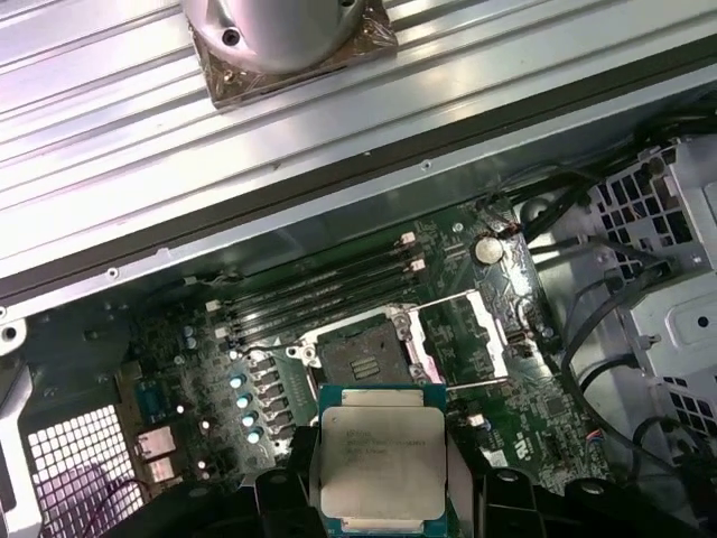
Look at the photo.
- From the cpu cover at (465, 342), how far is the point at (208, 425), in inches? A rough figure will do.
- 8 inches
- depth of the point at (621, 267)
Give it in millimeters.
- 330 millimeters
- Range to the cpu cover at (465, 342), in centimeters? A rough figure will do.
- 32 centimeters
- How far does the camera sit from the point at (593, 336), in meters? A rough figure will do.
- 0.34 meters
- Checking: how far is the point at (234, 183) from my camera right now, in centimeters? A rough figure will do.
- 36 centimeters
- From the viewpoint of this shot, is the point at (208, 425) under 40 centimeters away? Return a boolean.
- true
